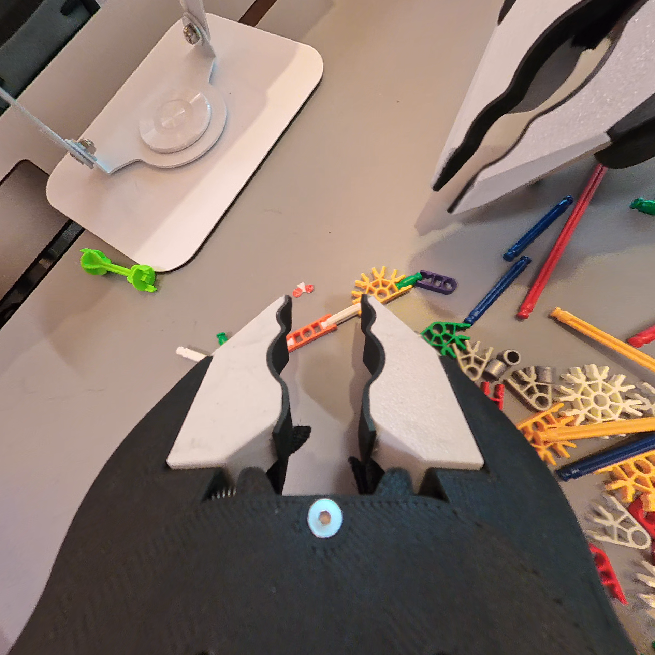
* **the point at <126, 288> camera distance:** 0.21 m
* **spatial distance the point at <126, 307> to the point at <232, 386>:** 0.18 m
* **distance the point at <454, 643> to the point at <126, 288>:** 0.25 m
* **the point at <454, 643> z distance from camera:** 0.04 m
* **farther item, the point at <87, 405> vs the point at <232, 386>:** the point at <87, 405>
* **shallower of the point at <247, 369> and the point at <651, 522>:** the point at <247, 369>
